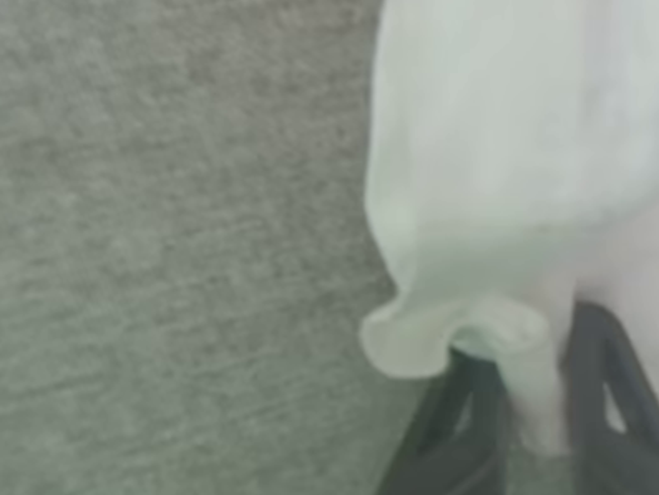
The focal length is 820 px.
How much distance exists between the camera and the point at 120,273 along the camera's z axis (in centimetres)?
9.8

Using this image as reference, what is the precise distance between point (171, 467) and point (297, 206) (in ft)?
0.111

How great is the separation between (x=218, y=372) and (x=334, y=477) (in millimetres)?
18

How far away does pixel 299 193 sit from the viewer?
97 mm

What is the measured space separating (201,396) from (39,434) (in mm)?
17

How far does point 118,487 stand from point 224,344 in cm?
2.1

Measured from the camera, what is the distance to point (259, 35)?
9.3 centimetres

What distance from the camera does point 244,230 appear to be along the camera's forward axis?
97 millimetres

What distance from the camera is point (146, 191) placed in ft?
0.315

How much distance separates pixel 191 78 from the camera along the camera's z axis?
0.094 metres

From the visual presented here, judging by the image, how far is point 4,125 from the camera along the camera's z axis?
94mm

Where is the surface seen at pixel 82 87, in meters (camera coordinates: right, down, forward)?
(-0.024, -0.016, 0.094)

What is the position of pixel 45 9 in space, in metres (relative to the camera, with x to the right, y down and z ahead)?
(-0.027, -0.024, 0.092)

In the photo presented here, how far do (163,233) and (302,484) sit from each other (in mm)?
33

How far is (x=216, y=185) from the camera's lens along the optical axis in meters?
0.096

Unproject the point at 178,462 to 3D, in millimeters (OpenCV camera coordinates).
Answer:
(-17, 25, 102)

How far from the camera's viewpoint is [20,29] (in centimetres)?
9.3
